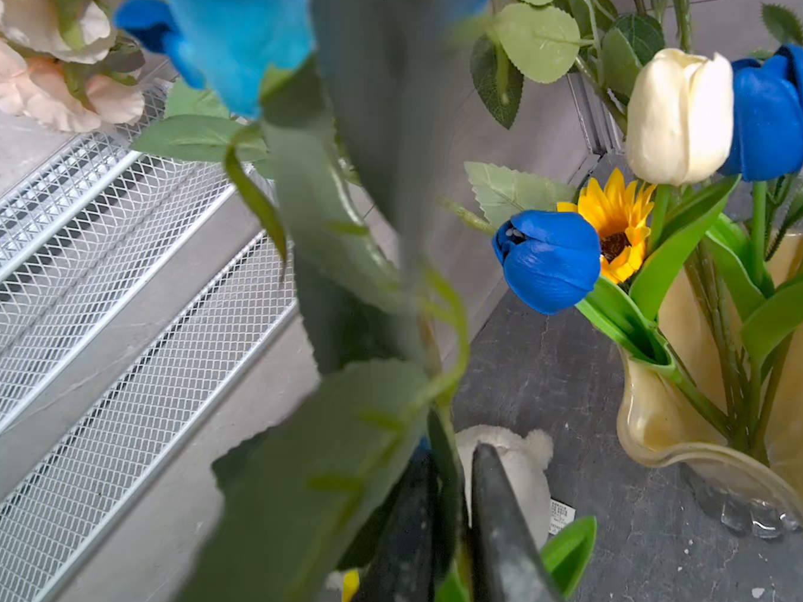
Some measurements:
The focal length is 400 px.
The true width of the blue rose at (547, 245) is 38 millimetres.
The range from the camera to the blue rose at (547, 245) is 141 millimetres.
